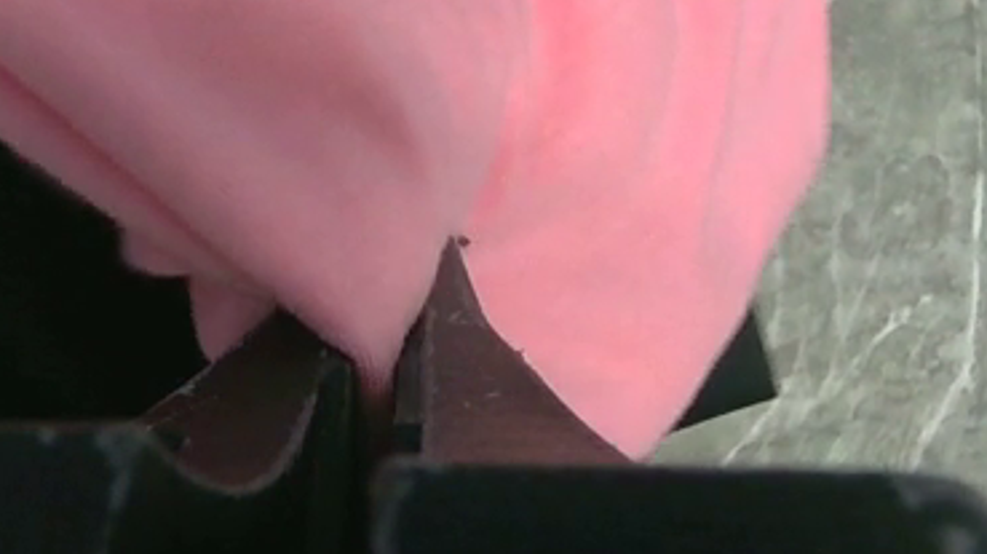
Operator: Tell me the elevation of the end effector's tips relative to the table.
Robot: The drop is 200 millimeters.
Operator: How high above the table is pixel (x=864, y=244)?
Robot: Its height is 0 millimeters.
